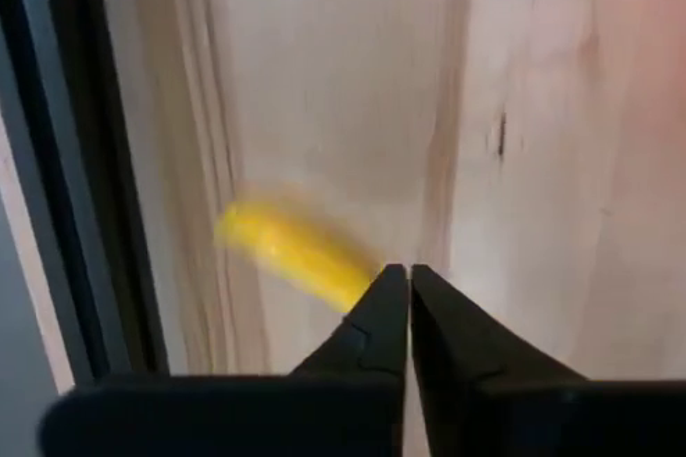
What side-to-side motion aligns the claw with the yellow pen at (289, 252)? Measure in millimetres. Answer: Best guess: 36 mm left.
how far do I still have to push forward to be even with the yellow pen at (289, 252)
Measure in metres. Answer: 0.03 m from the fingertips.
